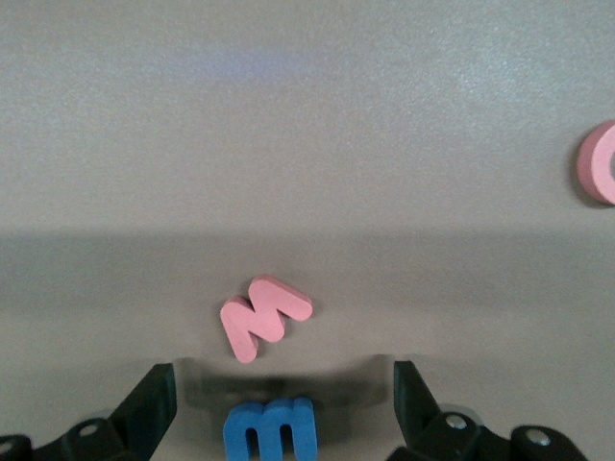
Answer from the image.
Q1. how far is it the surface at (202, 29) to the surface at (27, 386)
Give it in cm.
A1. 16.2

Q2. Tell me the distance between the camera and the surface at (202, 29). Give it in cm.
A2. 13.3

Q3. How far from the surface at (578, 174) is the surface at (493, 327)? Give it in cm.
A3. 6.9

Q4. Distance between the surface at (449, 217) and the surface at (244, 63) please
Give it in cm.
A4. 9.7

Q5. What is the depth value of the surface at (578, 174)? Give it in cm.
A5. 14.1

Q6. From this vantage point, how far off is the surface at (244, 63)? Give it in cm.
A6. 13.6

